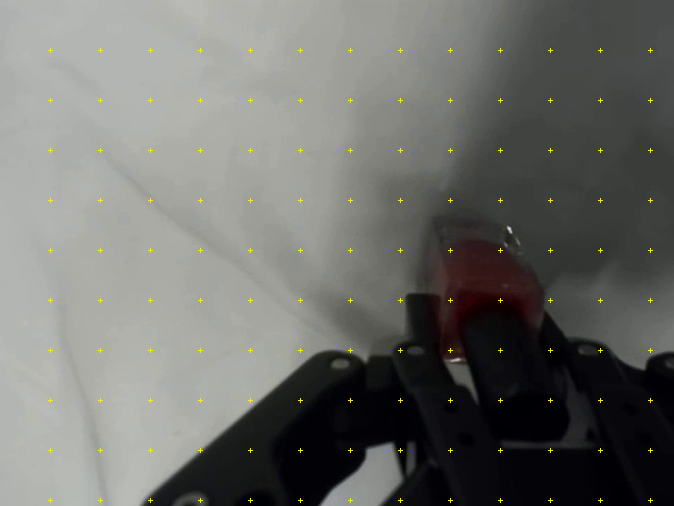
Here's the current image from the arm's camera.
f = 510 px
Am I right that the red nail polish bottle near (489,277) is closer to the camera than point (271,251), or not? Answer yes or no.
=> yes
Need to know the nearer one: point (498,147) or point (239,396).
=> point (498,147)
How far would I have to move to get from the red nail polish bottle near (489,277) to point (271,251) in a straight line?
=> about 8.7 cm
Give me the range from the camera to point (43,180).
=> about 20.6 cm
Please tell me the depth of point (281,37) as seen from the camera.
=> about 16.2 cm
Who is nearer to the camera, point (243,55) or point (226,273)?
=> point (243,55)
